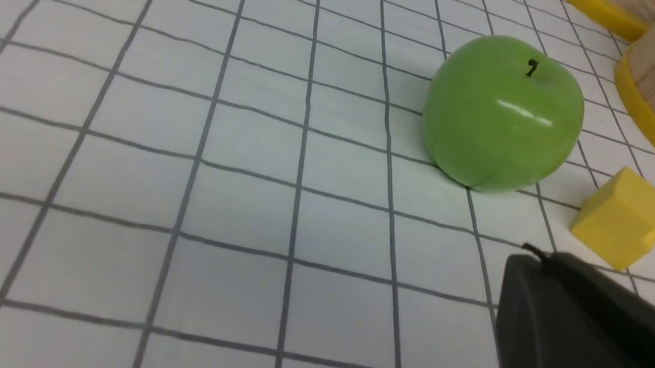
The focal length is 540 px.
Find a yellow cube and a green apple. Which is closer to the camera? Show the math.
Yellow cube: at (623, 224), depth ≈ 28.3 cm
Green apple: at (504, 114), depth ≈ 25.2 cm
Comparison: 25.2 < 28.3
Closer: green apple
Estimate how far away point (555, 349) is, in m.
0.08
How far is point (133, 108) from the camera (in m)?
0.25
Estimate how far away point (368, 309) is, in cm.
22.3
